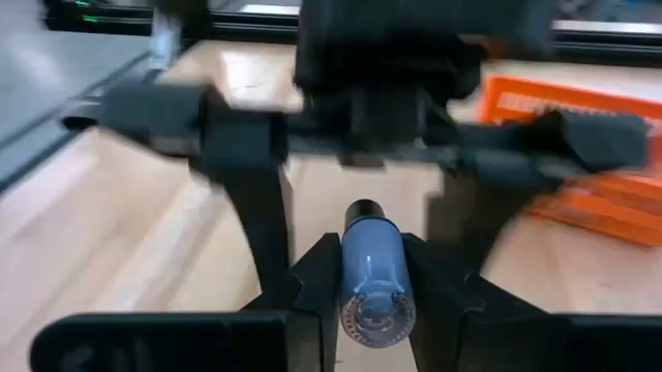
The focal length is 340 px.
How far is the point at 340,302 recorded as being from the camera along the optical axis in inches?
2.98

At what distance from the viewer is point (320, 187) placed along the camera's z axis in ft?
0.893

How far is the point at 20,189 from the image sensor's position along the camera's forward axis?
27.2 centimetres

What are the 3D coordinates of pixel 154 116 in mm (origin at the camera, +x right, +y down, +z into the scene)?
(-54, -22, 100)

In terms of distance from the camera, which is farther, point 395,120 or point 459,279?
point 395,120

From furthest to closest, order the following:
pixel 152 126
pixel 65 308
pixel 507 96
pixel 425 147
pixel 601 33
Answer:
pixel 601 33, pixel 507 96, pixel 65 308, pixel 425 147, pixel 152 126

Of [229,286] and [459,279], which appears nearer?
[459,279]

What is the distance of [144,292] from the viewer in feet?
0.666

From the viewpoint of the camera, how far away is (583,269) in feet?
0.695

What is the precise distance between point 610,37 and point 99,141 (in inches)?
25.77

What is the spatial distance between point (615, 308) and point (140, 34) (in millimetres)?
607

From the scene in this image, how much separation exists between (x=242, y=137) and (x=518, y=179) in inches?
3.46

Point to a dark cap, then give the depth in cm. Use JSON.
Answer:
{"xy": [363, 211], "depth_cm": 10.4}

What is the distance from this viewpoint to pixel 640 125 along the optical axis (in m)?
0.102

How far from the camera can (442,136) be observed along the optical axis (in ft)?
0.389

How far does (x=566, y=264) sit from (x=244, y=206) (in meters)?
0.213

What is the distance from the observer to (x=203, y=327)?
0.117 feet

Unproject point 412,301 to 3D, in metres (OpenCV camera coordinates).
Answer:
(0.017, 0.025, 0.074)
